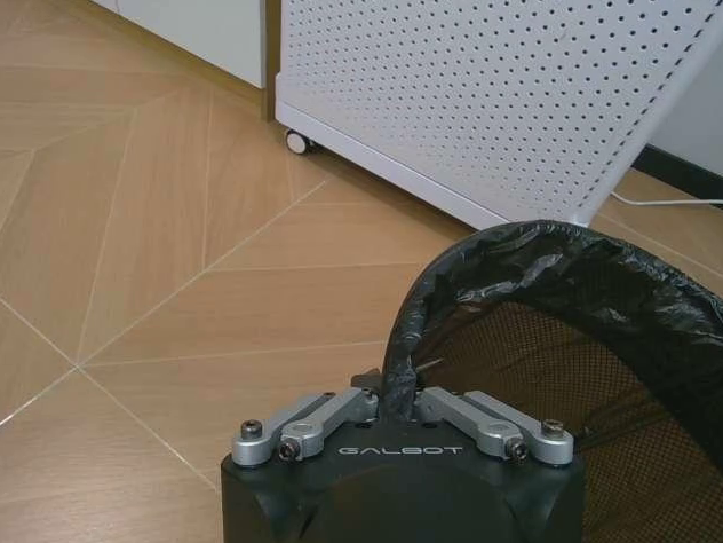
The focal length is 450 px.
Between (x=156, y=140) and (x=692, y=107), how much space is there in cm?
104.2

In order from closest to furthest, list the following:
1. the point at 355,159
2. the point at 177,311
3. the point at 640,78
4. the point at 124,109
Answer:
the point at 640,78 < the point at 177,311 < the point at 355,159 < the point at 124,109

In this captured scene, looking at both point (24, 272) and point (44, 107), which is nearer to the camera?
point (24, 272)

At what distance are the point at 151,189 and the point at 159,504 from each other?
0.493 metres

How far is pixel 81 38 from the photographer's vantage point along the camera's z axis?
3.390ft

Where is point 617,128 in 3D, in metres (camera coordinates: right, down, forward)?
(0.293, -0.163, 0.516)

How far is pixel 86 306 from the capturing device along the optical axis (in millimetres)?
589

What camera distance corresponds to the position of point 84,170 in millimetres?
753

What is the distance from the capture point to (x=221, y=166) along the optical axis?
2.650 feet

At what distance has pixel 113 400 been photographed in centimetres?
51.6

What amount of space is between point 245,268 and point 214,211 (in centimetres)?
13.3

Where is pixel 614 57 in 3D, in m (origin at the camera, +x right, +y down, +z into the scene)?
(0.269, -0.226, 0.478)

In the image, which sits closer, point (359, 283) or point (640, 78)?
point (640, 78)

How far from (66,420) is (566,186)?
2.169ft

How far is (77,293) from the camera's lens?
0.598 meters

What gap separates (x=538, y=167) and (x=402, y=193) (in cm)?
28.7

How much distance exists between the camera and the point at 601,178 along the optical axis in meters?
0.564

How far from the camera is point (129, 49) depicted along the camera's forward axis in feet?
3.381

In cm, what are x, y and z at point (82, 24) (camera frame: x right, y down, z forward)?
(-65.9, -58.3, 107.3)

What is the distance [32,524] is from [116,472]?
7.8cm

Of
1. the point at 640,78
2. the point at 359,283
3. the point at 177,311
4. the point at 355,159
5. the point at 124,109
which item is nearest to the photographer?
the point at 640,78

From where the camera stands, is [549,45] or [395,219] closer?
[549,45]

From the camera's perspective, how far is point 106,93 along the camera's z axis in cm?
90.7
